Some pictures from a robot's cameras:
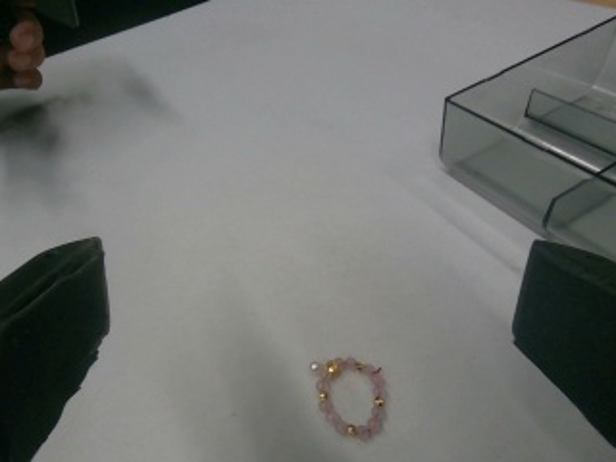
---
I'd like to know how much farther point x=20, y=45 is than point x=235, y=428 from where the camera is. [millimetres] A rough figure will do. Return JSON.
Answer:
{"answer_mm": 120}
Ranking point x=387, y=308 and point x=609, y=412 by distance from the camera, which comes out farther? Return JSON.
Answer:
{"answer": "point x=387, y=308"}
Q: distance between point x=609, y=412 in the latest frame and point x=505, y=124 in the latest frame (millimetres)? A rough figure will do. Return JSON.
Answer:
{"answer_mm": 191}
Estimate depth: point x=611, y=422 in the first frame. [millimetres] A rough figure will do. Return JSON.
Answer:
{"answer_mm": 75}
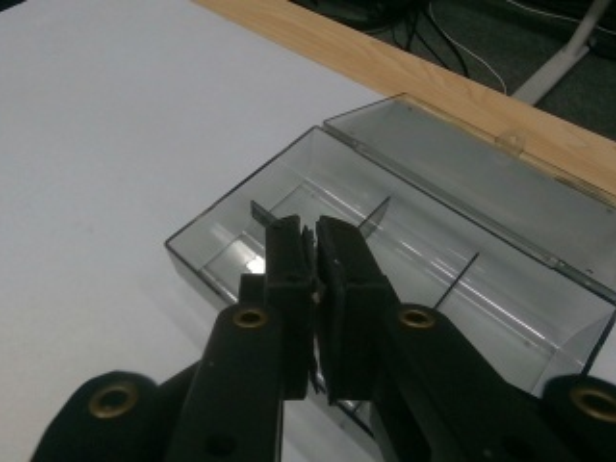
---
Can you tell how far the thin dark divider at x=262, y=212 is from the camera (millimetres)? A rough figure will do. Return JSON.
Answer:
{"answer_mm": 253}
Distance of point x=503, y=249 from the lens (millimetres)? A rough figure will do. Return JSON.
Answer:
{"answer_mm": 234}
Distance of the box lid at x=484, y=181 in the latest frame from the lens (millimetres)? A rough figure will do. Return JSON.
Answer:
{"answer_mm": 307}
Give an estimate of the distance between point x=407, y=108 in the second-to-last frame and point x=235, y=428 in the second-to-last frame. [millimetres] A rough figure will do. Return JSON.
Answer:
{"answer_mm": 217}
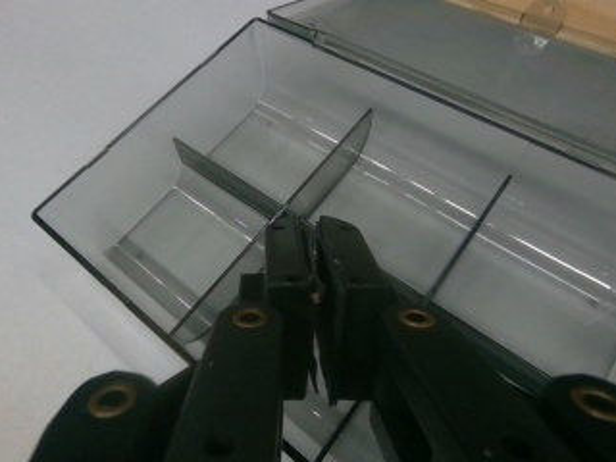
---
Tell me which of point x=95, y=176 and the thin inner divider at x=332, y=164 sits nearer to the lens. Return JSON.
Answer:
{"answer": "point x=95, y=176"}
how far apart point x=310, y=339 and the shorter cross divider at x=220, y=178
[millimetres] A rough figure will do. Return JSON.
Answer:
{"answer_mm": 121}
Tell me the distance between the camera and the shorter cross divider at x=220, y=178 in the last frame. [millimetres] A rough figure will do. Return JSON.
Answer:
{"answer_mm": 186}
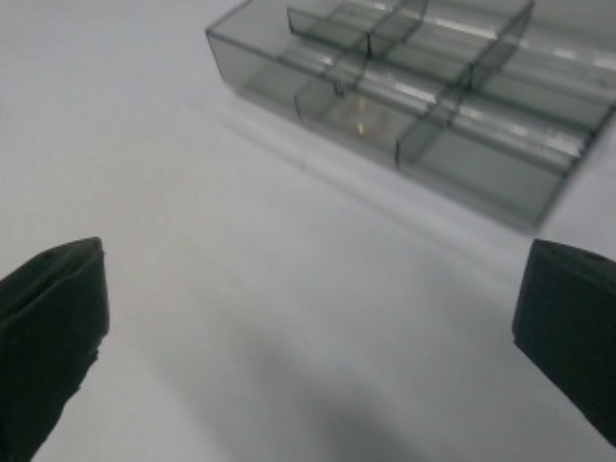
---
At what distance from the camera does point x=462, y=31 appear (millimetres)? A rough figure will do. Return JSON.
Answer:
{"answer_mm": 254}
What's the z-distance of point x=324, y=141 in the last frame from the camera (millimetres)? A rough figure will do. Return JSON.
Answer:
{"answer_mm": 225}
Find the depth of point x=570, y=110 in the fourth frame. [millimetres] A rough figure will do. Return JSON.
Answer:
{"answer_mm": 211}
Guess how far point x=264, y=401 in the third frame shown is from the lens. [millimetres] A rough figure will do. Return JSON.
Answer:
{"answer_mm": 53}
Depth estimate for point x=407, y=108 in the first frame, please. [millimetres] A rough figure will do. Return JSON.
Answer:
{"answer_mm": 278}
